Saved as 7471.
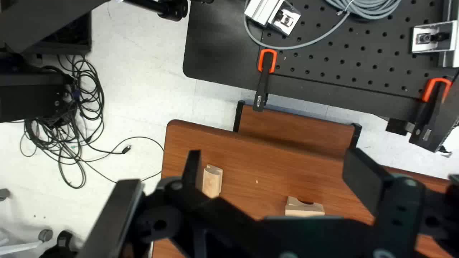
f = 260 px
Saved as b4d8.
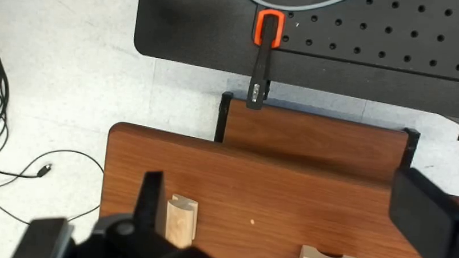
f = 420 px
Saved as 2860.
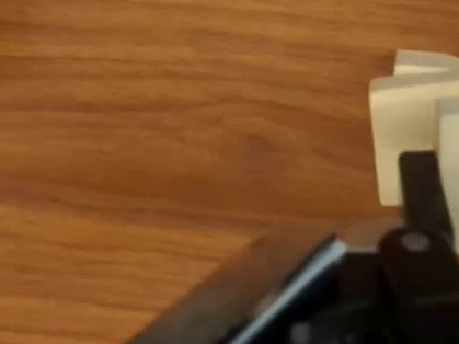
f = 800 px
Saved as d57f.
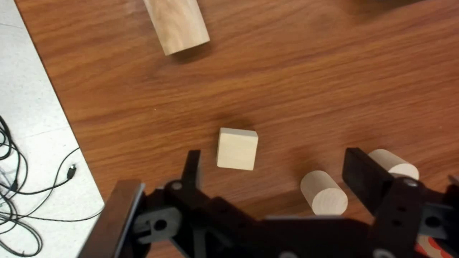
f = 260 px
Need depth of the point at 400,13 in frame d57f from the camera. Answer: The camera is 19.7 cm from the point at 400,13 in frame d57f.
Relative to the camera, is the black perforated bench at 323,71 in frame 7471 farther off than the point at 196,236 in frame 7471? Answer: yep
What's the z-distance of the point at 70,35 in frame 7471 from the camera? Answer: Its depth is about 127.4 cm.
